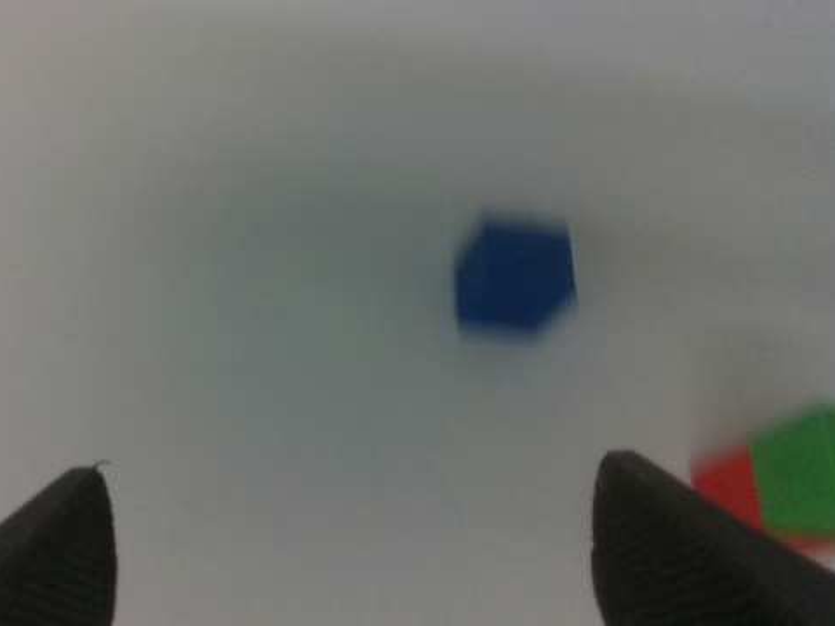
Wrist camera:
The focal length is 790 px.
- Please work out how wide the blue cube located at 515,275 is. Give it in millimeters. Just the number.
= 69
- distance camera the blue cube located at 515,275
Give it in millimeters. Just the number.
= 430
